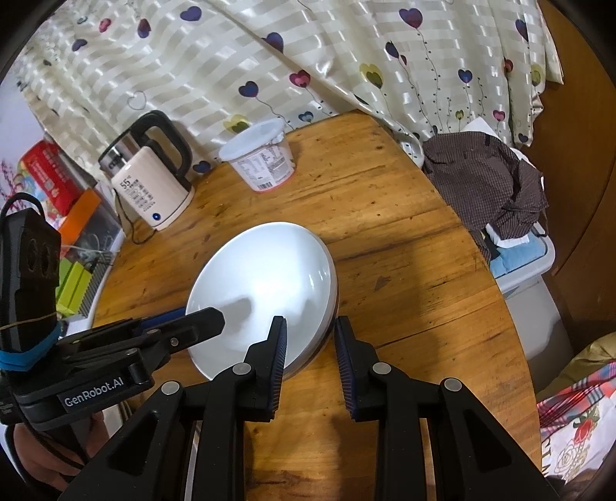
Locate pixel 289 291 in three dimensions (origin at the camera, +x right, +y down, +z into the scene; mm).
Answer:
(-13, 22, 172)

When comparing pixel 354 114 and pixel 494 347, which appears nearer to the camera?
pixel 494 347

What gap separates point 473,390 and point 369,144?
1.226ft

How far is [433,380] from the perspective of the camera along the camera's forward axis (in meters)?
0.147

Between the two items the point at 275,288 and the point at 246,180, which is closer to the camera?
the point at 275,288

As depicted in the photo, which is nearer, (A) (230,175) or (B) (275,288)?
(B) (275,288)

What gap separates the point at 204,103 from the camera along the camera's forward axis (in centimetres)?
45.2

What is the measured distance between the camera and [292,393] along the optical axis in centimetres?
18.3

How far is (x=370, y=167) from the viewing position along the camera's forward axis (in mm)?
316

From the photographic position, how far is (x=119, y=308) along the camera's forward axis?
0.376 m

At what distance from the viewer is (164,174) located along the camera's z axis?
16.48 inches

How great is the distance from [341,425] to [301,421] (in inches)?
1.36

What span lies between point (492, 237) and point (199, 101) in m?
0.810

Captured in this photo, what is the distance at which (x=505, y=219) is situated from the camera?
1.375ft

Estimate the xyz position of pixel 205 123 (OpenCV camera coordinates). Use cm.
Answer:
(-24.9, -33.8, 46.7)

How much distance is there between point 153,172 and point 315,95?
1.375 feet

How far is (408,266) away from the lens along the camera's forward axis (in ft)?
0.692
